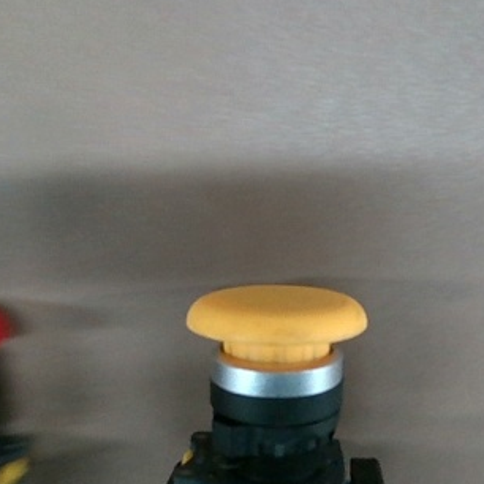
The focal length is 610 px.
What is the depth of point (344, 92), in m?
0.153
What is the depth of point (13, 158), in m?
0.154
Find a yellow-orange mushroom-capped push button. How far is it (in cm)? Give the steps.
Position in the image: (269, 326)
Edge pixels: (190, 328), (364, 328)
Apparent size = 364 - 190 = 174 px
True size ≈ 3.9 cm
Distance = focal length × true size / apparent size = 610 × 3.9 / 174 = 13.7 cm
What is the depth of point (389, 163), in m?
0.156
